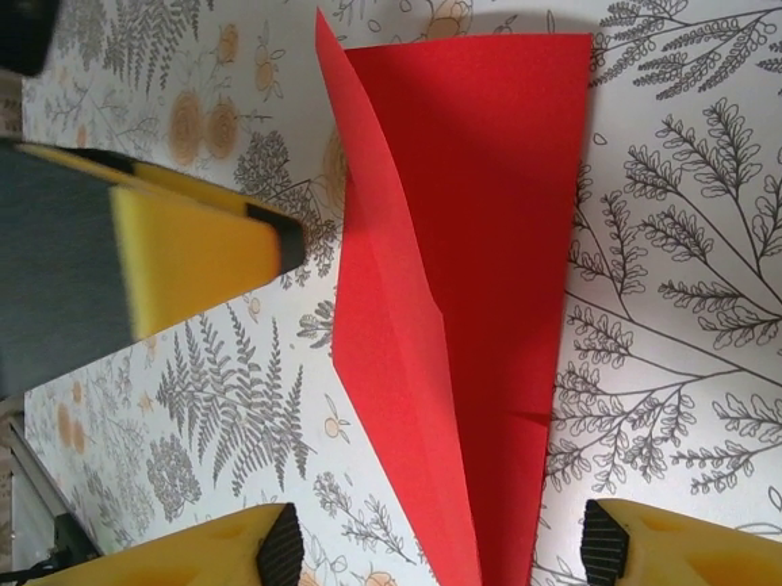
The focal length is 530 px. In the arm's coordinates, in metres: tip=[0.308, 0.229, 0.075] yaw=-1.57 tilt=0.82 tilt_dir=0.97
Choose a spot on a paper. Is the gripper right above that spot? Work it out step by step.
Paper: at (460, 244)
Where the gripper would land: (597, 453)
Gap right in the image ≈ -0.034 m
Gap up in the image ≈ 0.057 m
Image right, in the arm's axes = (cos(yaw), sin(yaw)) = (cos(-1.57), sin(-1.57)) = (0.001, -1.000)
Image up, in the arm's axes = (-sin(yaw), cos(yaw)) = (1.000, 0.001)
Move = gap right * image right + gap up * image up = -0.034 * (0.001, -1.000) + 0.057 * (1.000, 0.001) = (0.057, 0.034) m
New position = tip + move = (0.308, 0.229) + (0.057, 0.034) = (0.365, 0.263) m
Length of the move = sqrt(0.057^2 + 0.034^2) = 0.066 m
Lined up (within 0.02 m)? 0.066 >= 0.02, so no
